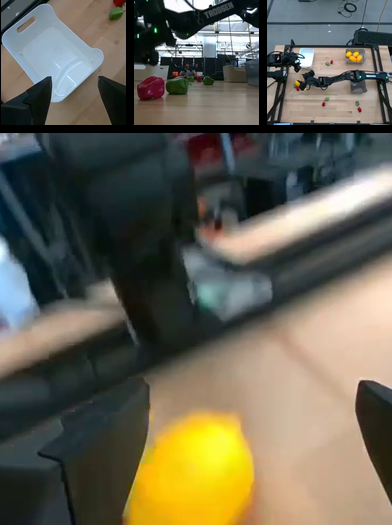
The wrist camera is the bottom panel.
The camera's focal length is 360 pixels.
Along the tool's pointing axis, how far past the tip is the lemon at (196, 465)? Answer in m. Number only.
0.019

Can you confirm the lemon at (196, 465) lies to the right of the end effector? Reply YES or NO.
NO

